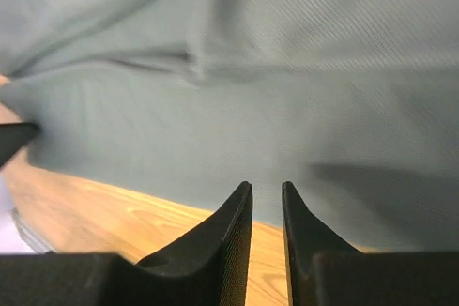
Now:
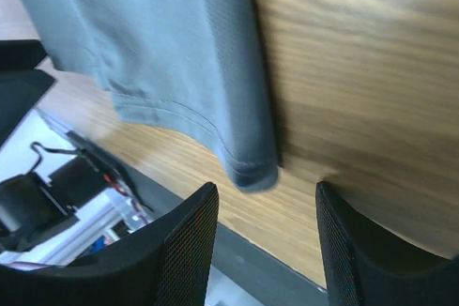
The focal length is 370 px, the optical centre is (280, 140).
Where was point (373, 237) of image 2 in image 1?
on the gripper
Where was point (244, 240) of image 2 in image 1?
out of view
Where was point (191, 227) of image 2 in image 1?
on the gripper
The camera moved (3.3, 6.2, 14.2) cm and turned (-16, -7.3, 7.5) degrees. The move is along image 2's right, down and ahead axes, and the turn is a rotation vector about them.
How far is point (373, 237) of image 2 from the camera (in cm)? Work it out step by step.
Same point in image 1: it moves with the camera, so can't triangulate
Estimated depth ~ 8.9 cm
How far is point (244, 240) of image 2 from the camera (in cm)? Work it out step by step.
Same point in image 1: out of view, so can't triangulate
Estimated depth ~ 27.7 cm
